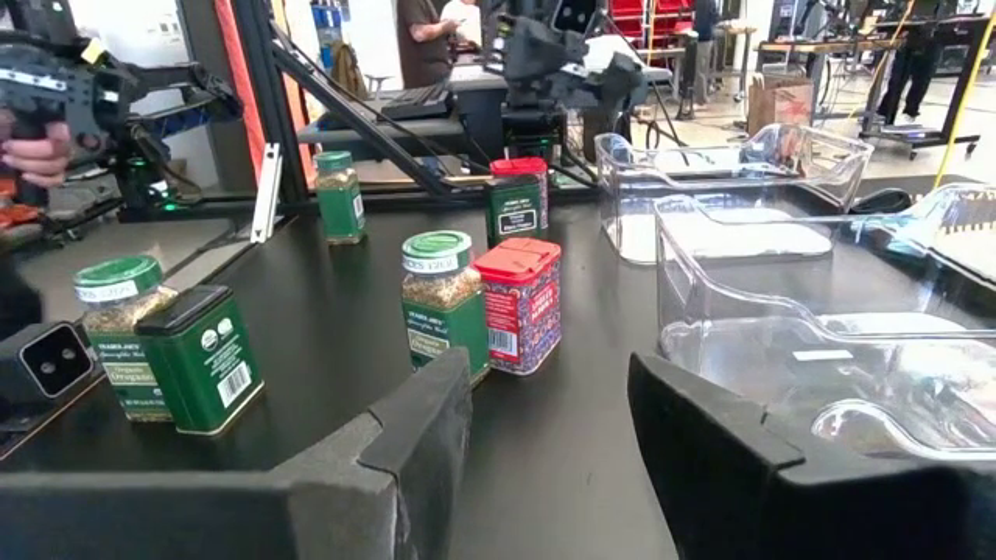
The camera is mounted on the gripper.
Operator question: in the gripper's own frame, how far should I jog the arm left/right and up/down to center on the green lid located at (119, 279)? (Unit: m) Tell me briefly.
Go 0.25 m left and 0.05 m down.

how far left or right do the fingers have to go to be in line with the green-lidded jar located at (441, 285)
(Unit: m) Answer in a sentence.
Taken left-right from the claw, the green-lidded jar located at (441, 285) is located 0.05 m left.

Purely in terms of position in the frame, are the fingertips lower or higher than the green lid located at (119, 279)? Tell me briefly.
The fingertips are lower in the frame.

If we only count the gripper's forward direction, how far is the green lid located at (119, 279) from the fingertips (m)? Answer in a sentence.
In the pointing direction, the distance still to close between the jaws and the green lid located at (119, 279) is 0.19 m.

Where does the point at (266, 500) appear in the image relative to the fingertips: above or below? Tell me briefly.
The point at (266, 500) appears below the fingertips in the image.

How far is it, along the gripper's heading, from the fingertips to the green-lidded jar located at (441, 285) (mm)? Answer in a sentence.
To be level with the green-lidded jar located at (441, 285), the gripper must still advance 204 mm.

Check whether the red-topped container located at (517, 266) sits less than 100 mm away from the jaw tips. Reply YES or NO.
NO

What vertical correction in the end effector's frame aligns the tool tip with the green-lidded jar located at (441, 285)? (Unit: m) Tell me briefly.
Move 0.06 m down.

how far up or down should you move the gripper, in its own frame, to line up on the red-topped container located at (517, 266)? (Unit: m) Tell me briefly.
Move the gripper 0.06 m down.

